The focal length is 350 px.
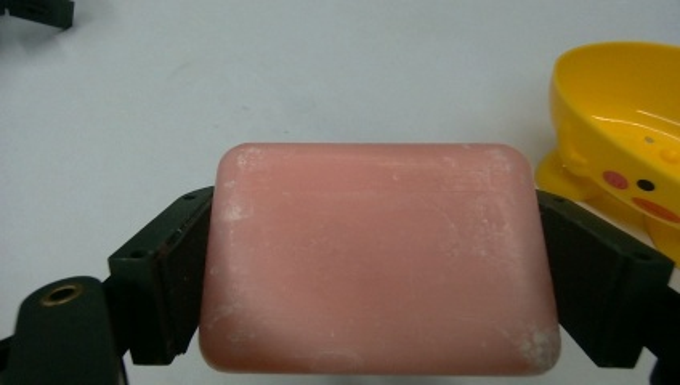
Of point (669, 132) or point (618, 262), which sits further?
point (669, 132)

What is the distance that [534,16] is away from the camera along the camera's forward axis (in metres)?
0.26

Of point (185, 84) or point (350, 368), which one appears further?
point (185, 84)

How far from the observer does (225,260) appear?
0.07 metres

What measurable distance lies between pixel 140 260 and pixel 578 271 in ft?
0.28

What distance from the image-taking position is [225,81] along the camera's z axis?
24.7 cm

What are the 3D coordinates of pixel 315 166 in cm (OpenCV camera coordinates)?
(-0.6, -0.6, 8.0)

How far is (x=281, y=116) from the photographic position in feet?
0.74

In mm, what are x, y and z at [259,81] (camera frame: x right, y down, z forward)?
(-56, -78, 244)

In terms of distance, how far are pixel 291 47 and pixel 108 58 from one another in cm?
14.5

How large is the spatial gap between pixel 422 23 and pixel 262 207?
23.9 centimetres

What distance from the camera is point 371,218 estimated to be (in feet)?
0.25

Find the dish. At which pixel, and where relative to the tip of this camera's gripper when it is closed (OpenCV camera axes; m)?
[616, 151], offset (0.096, -0.022, 0.018)

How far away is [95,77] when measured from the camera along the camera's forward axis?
26.0 centimetres

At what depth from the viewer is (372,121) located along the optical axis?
0.718ft

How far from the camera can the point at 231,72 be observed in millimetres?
250

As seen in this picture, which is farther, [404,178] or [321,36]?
[321,36]

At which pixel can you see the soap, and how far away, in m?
(377, 257), 0.073 m

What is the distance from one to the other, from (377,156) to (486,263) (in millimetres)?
33
